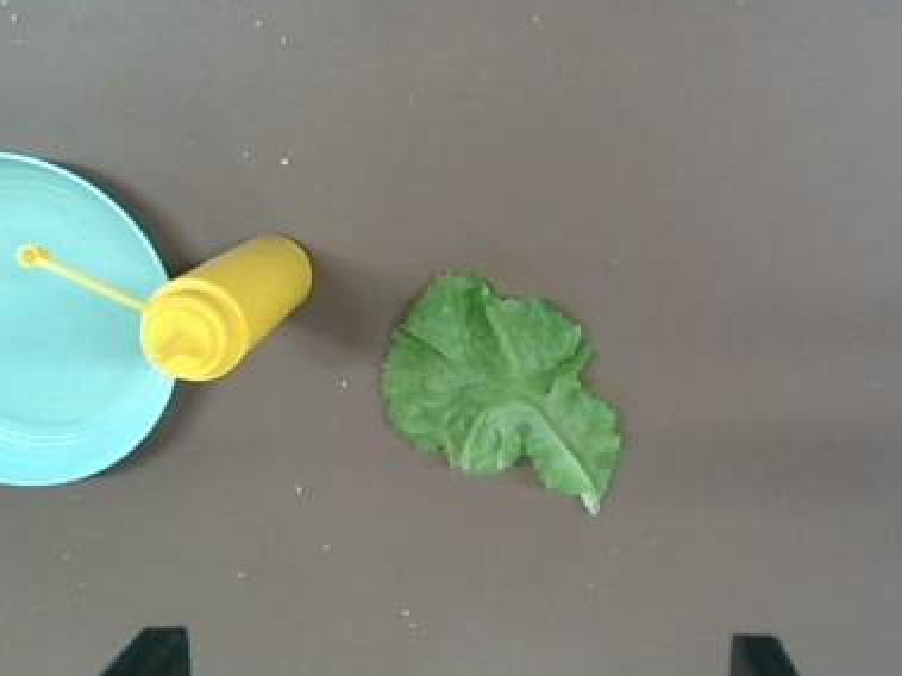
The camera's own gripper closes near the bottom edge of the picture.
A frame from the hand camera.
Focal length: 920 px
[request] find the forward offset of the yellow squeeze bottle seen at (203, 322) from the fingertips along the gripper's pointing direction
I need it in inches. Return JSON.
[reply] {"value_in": 9.4}
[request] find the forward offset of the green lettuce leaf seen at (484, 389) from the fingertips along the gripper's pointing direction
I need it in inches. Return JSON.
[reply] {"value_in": 15.2}
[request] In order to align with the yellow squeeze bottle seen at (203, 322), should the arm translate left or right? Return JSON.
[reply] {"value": "left"}
